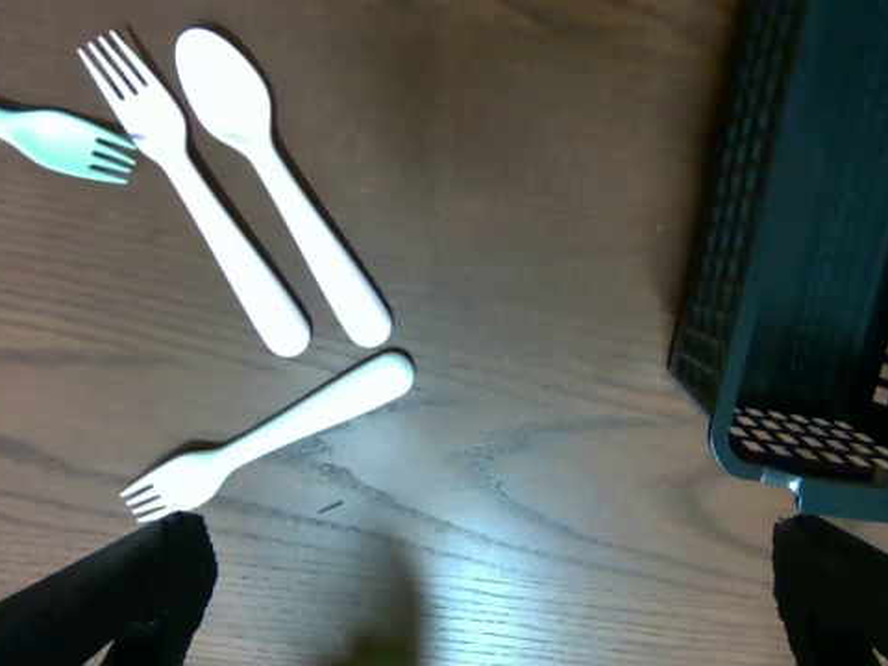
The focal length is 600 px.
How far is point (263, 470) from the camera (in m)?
0.304
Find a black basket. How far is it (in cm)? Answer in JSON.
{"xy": [879, 280], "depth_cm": 30.7}
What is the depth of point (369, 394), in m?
0.299
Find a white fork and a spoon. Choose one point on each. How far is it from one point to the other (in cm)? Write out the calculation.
White fork: pixel (135, 93), depth ≈ 26.9 cm
Spoon: pixel (226, 91), depth ≈ 26.9 cm
Difference in the image plane ≈ 4.1 cm
Depth difference = 26.9 - 26.9 = 0.0 cm
Distance = sqrt(difference in the image plane^2 + depth difference^2) = sqrt(4.1^2 + 0.0^2) = 4.1 cm
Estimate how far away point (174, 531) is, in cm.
9.0
